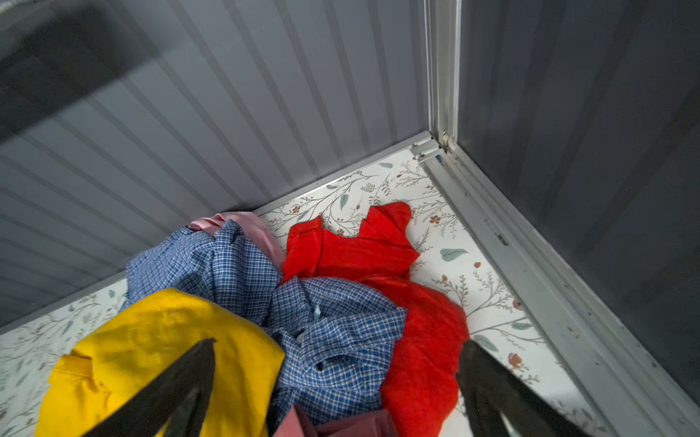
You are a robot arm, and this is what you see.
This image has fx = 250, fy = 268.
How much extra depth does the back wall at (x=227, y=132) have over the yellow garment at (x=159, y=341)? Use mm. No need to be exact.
Around 193 millimeters deeper.
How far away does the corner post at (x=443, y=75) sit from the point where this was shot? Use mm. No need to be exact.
Close to 395 millimeters.
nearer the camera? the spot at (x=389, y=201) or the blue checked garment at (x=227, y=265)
The blue checked garment at (x=227, y=265) is nearer.
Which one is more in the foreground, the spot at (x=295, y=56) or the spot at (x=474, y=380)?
The spot at (x=474, y=380), it seems.
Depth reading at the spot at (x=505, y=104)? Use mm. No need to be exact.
304 millimeters or so.
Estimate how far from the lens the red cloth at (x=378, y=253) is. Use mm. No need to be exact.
The camera is 342 millimeters from the red cloth at (x=378, y=253).
